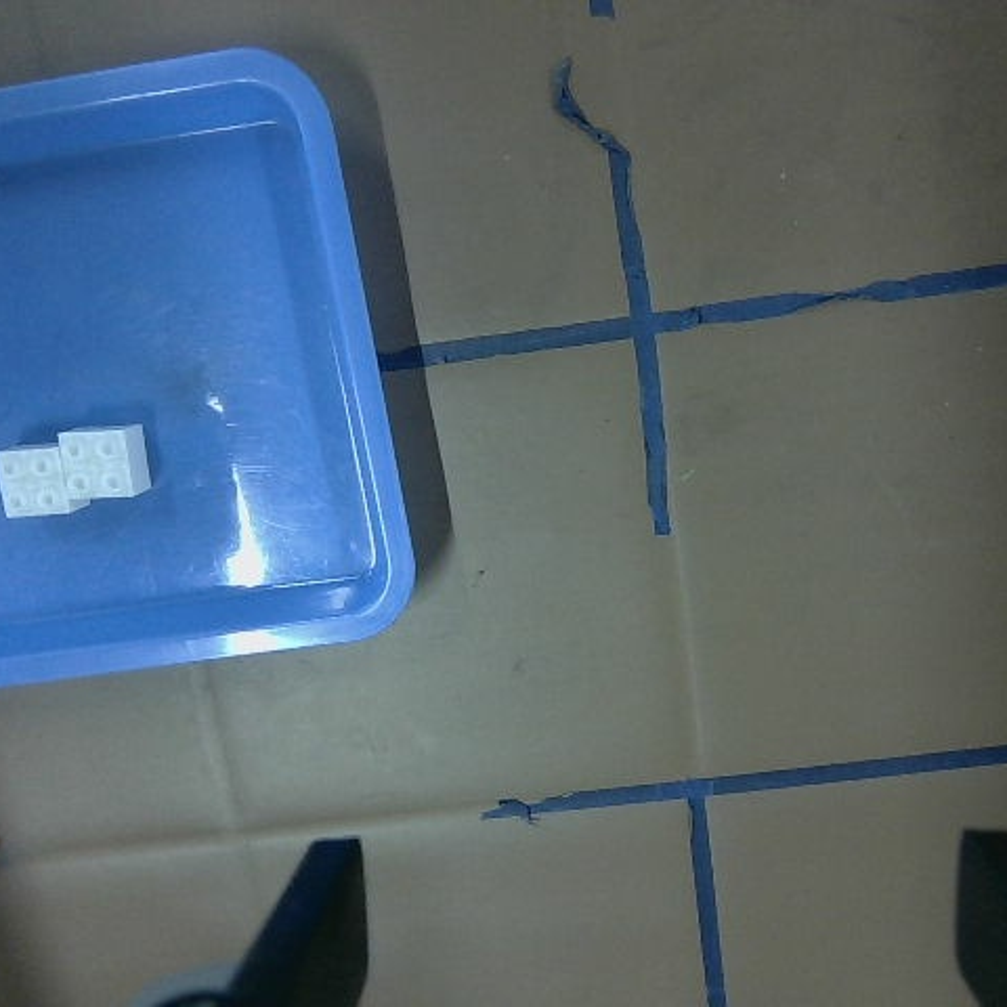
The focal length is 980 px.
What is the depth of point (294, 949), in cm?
11.3
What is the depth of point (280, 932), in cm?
11.7
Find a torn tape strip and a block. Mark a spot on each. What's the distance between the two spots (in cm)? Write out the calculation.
Torn tape strip: pixel (617, 158), depth ≈ 43.9 cm
Block: pixel (105, 462), depth ≈ 45.6 cm
Gap across the image ≈ 27.5 cm
Depth gap = 45.6 - 43.9 = 1.7 cm
Distance = √(gap across the image² + depth gap²) = √(27.5² + 1.7²) = 27.6 cm
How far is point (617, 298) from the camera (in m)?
0.453
